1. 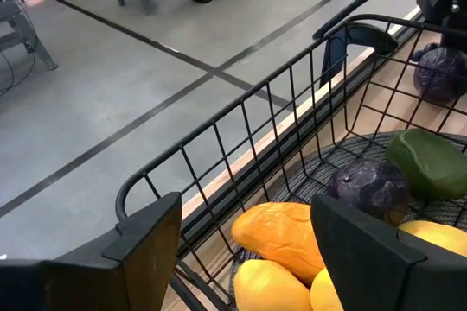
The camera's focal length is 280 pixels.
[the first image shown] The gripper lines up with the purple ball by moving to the right.
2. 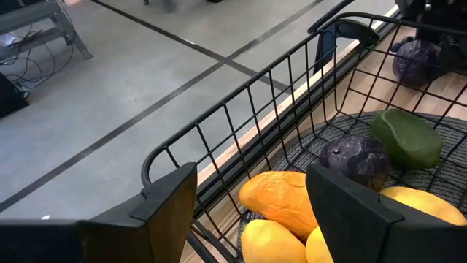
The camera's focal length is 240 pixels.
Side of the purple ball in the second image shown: right.
